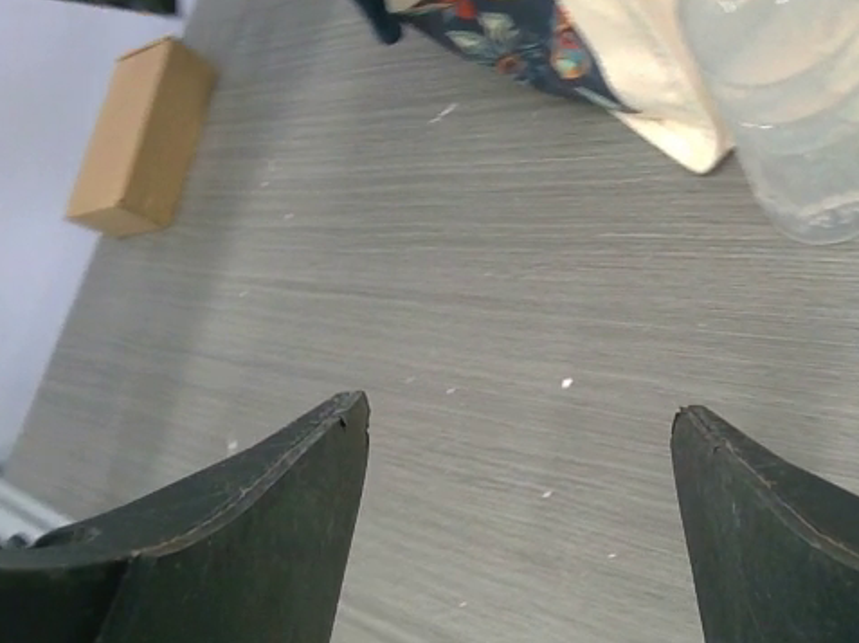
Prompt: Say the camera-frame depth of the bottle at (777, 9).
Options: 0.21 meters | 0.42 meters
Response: 0.21 meters

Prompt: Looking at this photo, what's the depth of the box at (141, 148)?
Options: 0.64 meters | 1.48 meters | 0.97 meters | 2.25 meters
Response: 0.64 meters

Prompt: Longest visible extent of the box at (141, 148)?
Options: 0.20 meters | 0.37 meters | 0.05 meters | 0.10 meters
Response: 0.20 meters

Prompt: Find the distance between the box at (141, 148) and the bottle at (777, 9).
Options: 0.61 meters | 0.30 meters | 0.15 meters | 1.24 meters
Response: 0.61 meters

